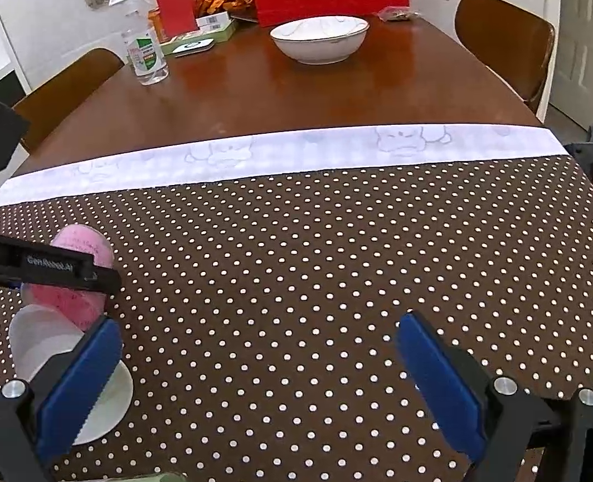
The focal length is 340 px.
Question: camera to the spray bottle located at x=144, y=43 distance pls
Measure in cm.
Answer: approx. 53.8 centimetres

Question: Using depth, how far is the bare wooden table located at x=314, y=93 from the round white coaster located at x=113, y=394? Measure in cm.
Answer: approx. 41.9 centimetres

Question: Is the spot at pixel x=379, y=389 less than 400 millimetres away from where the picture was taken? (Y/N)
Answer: Y

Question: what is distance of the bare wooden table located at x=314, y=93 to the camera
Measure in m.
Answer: approx. 0.438 metres

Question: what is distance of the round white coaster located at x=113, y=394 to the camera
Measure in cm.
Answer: approx. 18.0 centimetres

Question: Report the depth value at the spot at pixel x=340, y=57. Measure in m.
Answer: approx. 0.498 metres

